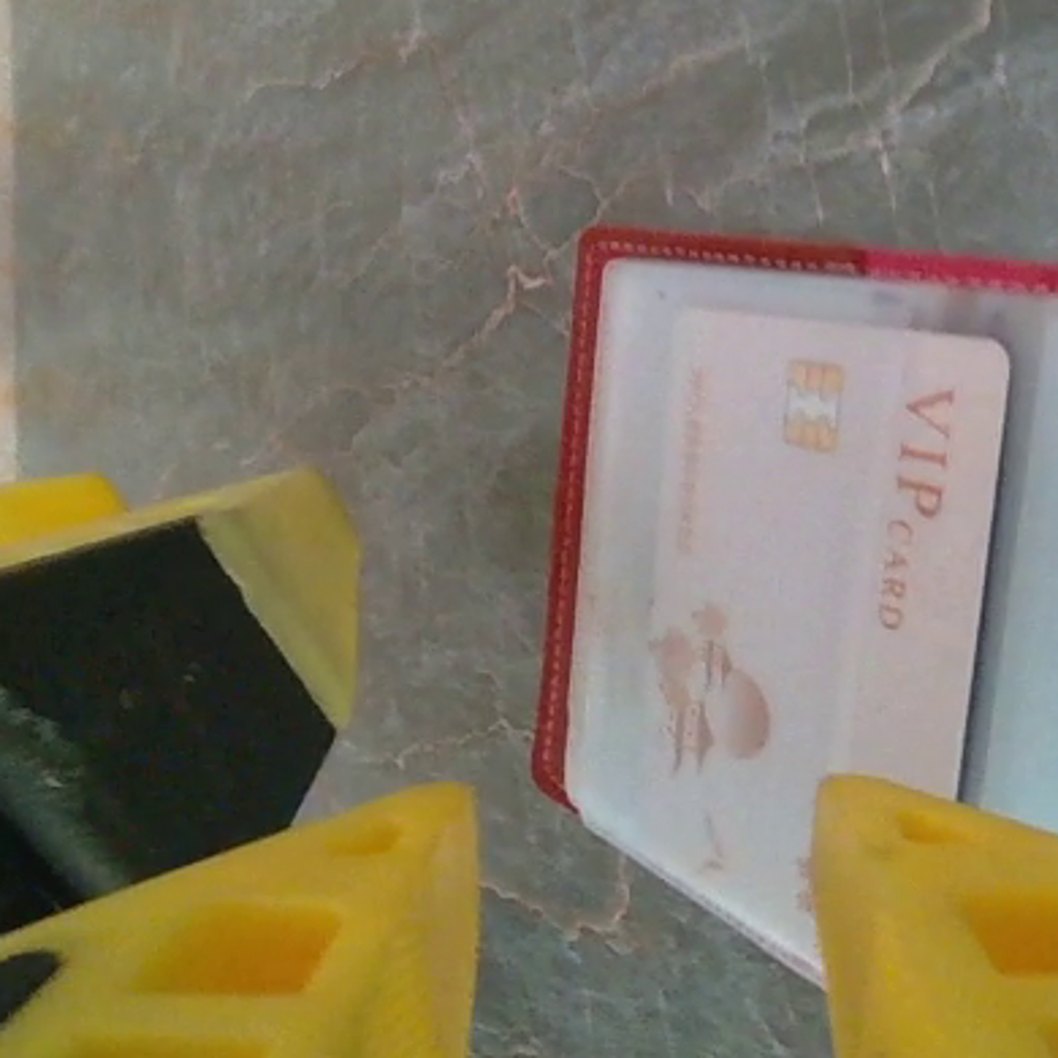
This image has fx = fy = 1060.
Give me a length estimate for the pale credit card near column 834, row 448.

96mm.

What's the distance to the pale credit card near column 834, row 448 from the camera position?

151mm.

